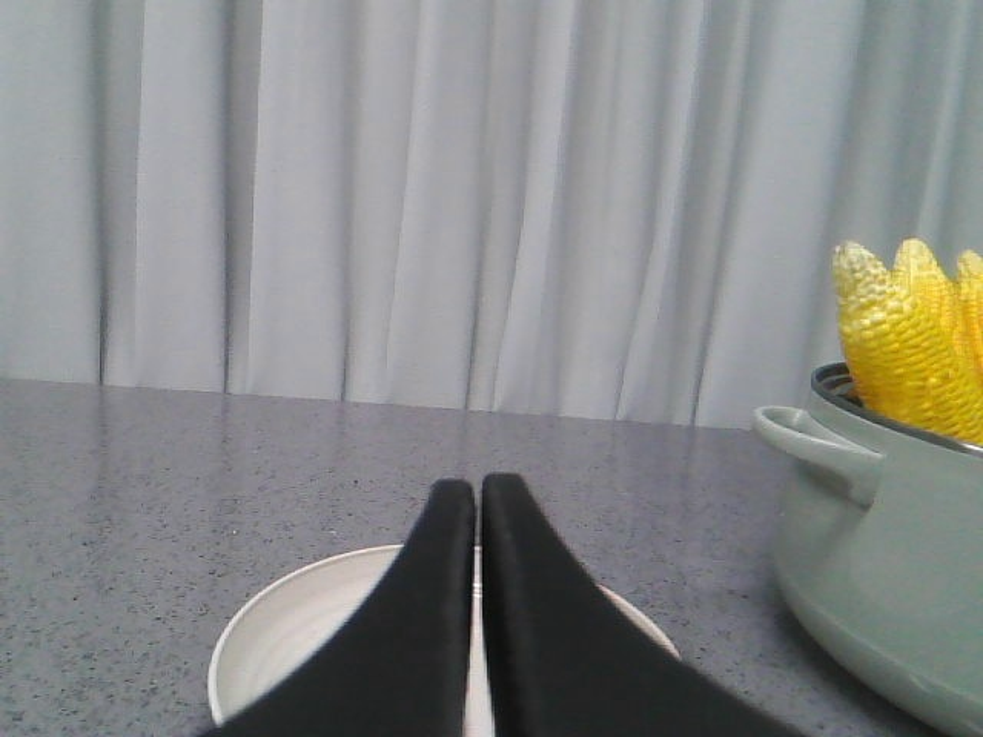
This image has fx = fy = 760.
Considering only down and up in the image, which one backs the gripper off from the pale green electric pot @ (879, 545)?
up
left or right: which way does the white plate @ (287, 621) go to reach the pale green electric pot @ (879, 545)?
right
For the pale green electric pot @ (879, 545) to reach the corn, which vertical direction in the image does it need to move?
up
